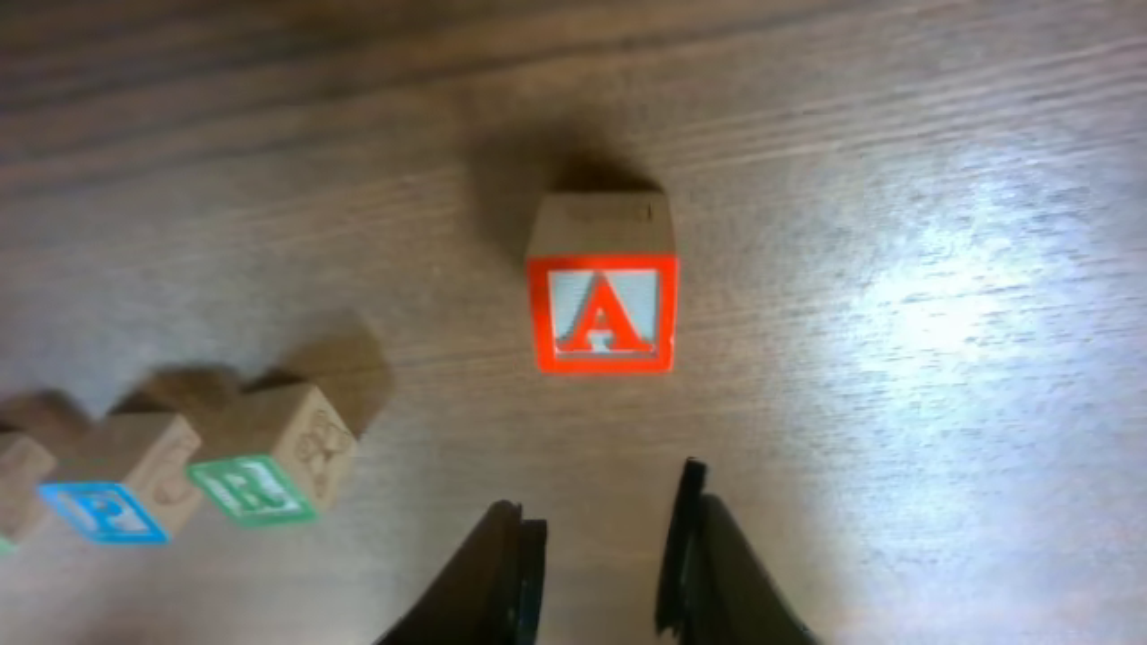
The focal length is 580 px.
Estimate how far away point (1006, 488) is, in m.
0.184
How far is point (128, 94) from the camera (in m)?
0.132
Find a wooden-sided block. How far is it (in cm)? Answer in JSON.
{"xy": [269, 468], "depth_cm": 15.9}
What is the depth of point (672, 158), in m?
0.131
